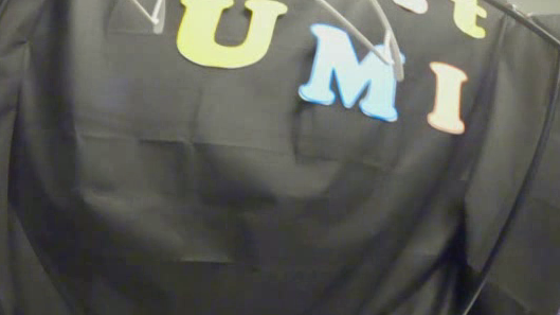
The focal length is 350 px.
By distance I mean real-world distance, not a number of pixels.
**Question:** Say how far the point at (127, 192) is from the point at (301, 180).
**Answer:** about 53.4 centimetres

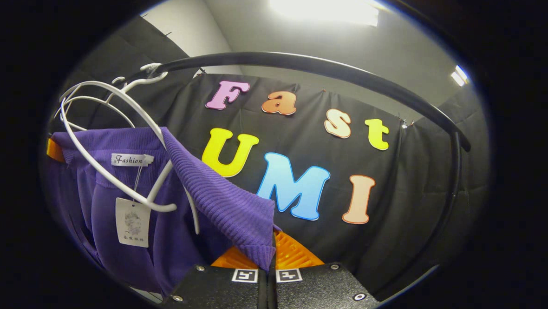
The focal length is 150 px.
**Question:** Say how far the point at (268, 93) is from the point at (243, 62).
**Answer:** about 95.4 centimetres

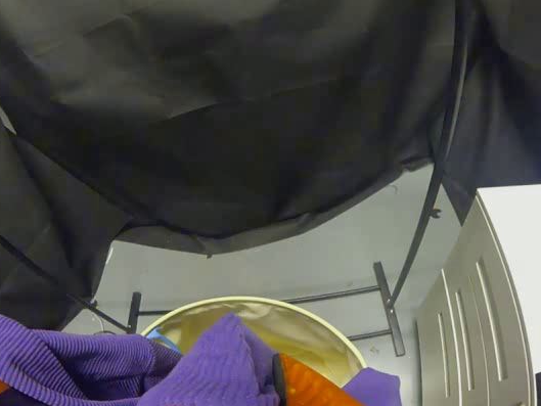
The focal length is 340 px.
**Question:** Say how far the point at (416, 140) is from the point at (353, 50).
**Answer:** about 47.1 centimetres

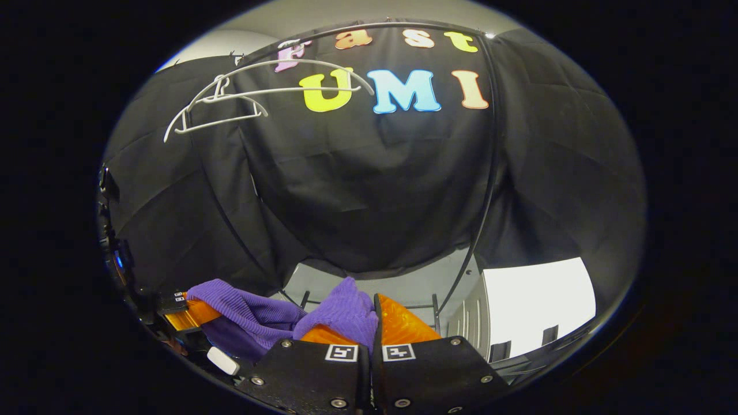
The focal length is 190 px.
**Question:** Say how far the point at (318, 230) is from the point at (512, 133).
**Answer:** about 134.0 centimetres

